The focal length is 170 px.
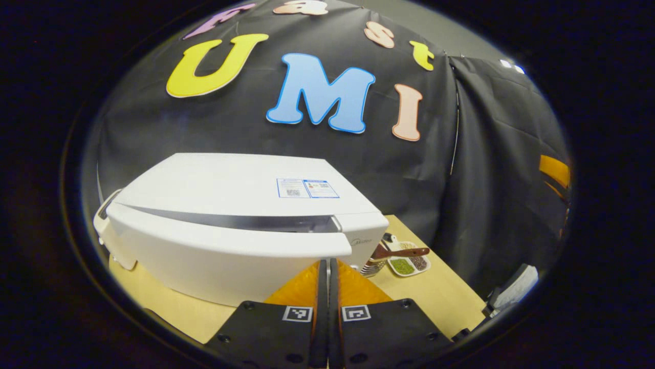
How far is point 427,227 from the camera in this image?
0.823 metres

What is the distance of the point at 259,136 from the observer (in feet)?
1.574

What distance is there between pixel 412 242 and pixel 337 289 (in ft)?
1.884

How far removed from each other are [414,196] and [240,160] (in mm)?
778

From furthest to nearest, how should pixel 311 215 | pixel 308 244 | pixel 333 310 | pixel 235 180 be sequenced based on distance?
1. pixel 235 180
2. pixel 311 215
3. pixel 308 244
4. pixel 333 310

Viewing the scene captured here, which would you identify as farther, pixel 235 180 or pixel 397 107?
pixel 397 107

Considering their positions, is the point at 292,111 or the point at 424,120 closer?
the point at 292,111

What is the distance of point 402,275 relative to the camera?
385mm

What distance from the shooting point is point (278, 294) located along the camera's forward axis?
0.079 metres

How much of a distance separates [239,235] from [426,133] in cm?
87.4

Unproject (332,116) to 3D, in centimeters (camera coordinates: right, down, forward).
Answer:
(1.7, -29.0, 53.7)

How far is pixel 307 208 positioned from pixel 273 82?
1.628ft

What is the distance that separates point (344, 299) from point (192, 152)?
1.974 feet

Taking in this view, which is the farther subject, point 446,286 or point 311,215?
point 446,286

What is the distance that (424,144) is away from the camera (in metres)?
0.692

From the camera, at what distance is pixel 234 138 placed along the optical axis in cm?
44.8

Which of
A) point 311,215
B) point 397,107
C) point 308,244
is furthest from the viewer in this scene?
point 397,107

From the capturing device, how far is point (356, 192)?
0.269m

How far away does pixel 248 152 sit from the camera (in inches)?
19.23

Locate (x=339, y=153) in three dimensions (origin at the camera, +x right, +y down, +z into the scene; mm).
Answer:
(41, -146, 598)

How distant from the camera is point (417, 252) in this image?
272 millimetres

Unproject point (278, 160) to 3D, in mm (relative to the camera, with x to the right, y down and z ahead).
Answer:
(-118, -74, 368)

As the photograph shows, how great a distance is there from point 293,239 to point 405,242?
52.4 cm
